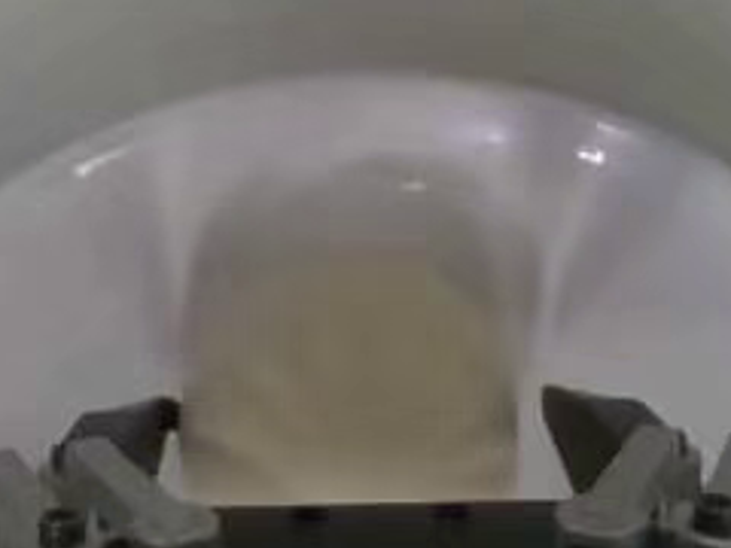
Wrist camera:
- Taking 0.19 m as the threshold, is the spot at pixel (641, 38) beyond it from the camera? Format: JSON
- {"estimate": true}
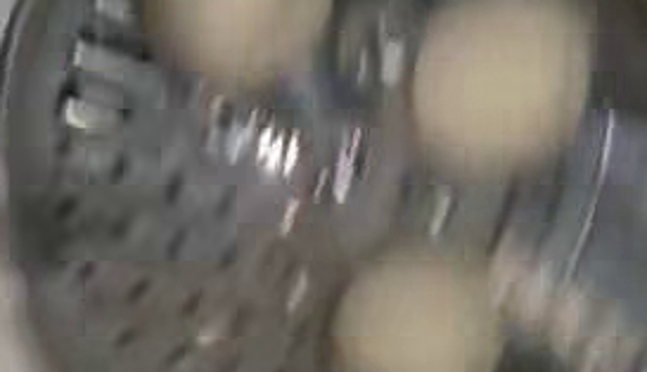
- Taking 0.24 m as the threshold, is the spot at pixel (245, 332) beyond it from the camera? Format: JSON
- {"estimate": true}
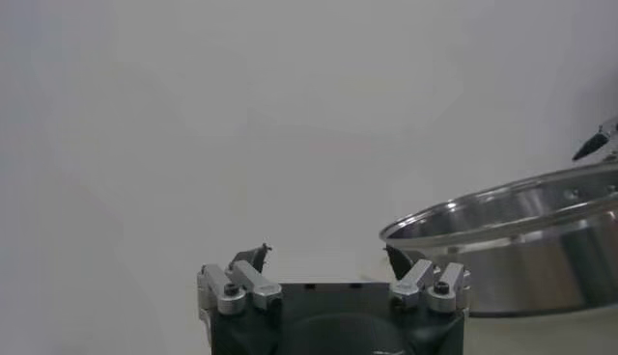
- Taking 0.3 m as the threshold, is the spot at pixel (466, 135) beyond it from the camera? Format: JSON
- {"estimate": true}
